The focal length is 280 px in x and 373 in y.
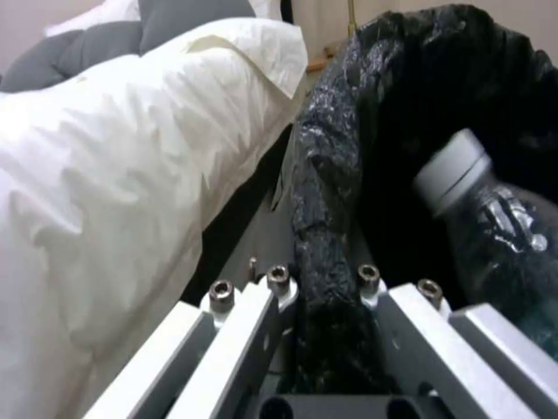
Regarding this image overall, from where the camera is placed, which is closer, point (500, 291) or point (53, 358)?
point (500, 291)

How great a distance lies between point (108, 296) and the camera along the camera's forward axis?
33.3 centimetres

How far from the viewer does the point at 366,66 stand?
14.1 centimetres

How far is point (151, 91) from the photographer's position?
45.6 cm

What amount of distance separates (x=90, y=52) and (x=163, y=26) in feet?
1.404

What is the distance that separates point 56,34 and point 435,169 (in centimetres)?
188.7

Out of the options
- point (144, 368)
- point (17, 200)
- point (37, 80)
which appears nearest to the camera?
point (144, 368)

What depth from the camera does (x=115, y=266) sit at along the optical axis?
342mm

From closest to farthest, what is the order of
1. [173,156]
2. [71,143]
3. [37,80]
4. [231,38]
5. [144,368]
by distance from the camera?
[144,368] → [71,143] → [173,156] → [231,38] → [37,80]

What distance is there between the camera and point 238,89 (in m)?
0.686

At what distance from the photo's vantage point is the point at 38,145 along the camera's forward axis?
0.301 meters

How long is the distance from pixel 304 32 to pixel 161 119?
1056 mm

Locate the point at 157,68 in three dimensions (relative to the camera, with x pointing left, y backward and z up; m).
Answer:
(0.218, -0.511, 0.189)

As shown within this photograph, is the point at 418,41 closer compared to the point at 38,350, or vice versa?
the point at 418,41

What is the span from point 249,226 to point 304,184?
2.320ft

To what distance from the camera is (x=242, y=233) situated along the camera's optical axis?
76.5cm

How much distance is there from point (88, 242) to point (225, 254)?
366mm

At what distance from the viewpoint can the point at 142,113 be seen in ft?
1.383

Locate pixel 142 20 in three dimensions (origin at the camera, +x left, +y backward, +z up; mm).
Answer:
(489, -1021, 509)

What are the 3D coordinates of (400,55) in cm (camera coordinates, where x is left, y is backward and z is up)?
(-6.5, -14.9, 6.0)

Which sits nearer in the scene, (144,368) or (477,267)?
(144,368)

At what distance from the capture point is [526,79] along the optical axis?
0.160 metres
